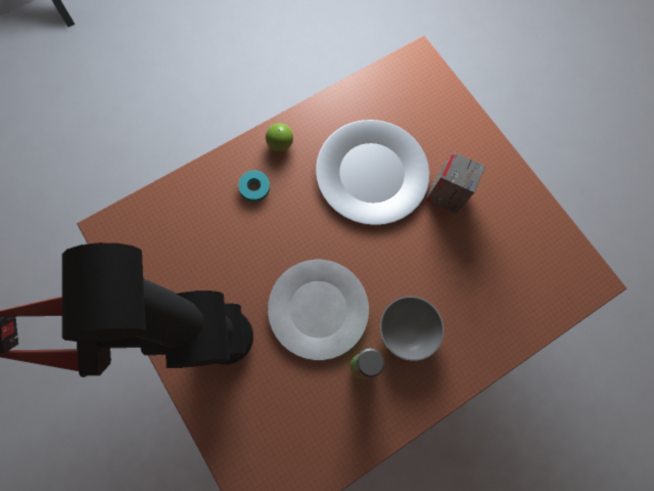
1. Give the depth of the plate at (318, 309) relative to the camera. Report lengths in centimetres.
approximately 112.3 centimeters
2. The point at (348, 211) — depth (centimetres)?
approximately 118.0 centimeters
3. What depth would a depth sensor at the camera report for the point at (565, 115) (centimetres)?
approximately 209.3 centimeters
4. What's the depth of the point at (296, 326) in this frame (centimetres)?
approximately 111.0 centimeters
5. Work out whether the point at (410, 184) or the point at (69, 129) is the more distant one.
the point at (69, 129)
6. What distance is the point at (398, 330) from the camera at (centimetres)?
approximately 112.0 centimeters
